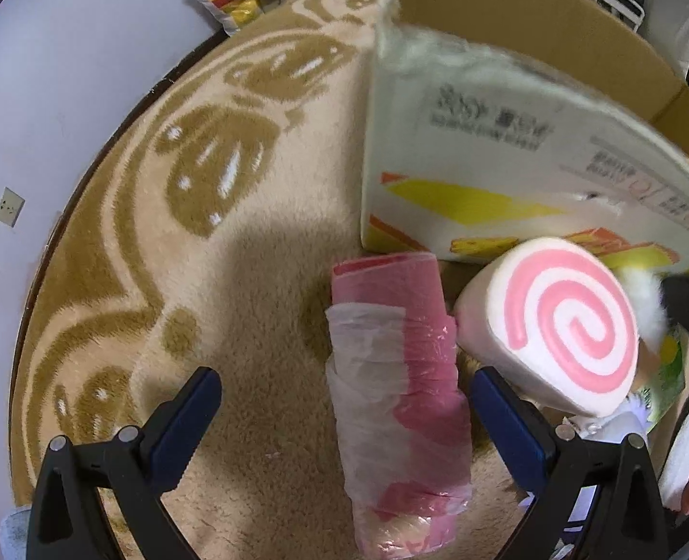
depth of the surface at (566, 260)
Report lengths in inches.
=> ~3.2 inches.
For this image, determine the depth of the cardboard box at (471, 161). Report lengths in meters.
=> ~0.061 meters.
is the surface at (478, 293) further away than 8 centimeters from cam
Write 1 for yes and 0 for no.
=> 1
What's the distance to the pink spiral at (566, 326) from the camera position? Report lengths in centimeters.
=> ~7.8 centimeters.
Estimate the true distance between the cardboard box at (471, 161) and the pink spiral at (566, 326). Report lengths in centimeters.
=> ~6.4 centimeters.
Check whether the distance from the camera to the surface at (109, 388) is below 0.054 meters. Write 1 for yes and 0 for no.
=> 0
